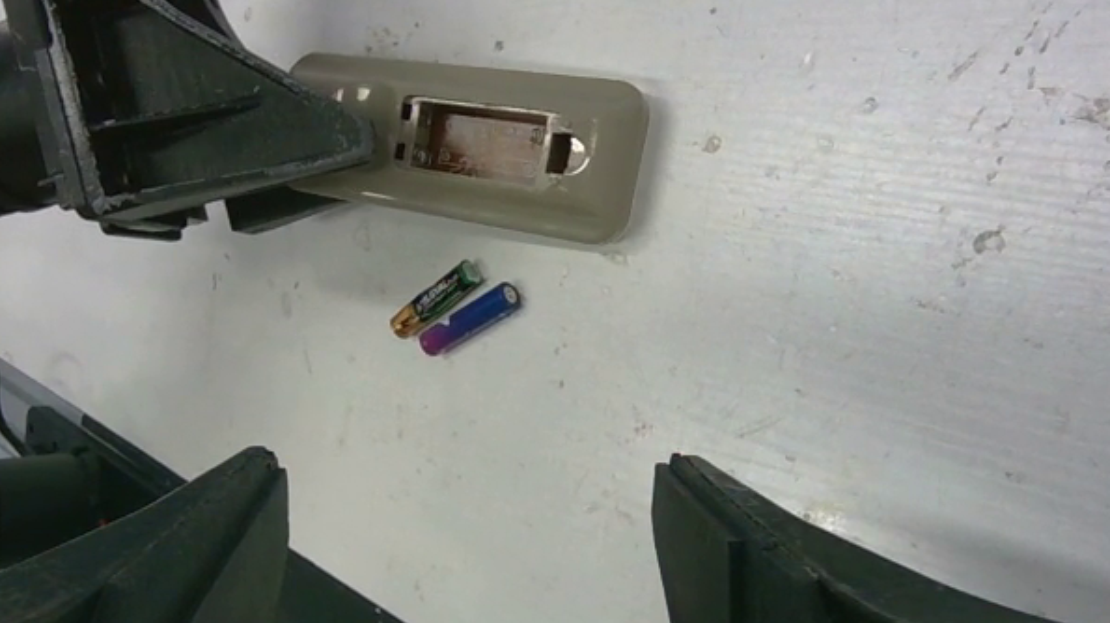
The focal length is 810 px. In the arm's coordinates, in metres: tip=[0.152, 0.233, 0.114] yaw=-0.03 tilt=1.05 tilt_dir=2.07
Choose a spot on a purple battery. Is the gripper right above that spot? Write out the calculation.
Purple battery: pixel (499, 301)
Spot straight below the gripper: (730, 421)
Error right in the image ≈ -0.080 m
Error up in the image ≈ 0.038 m
Image right, in the arm's axes = (cos(yaw), sin(yaw)) = (cos(-0.03), sin(-0.03)) = (1.000, -0.030)
Image up, in the arm's axes = (-sin(yaw), cos(yaw)) = (0.030, 1.000)
Move = error right * image right + error up * image up = -0.080 * (1.000, -0.030) + 0.038 * (0.030, 1.000) = (-0.079, 0.040) m
Goal = tip + move = (0.152, 0.233) + (-0.079, 0.040) = (0.073, 0.273) m
Distance to move = sqrt((-0.079)^2 + 0.040^2) = 0.089 m
Lined up (within 0.02 m)? 0.089 >= 0.02, so no
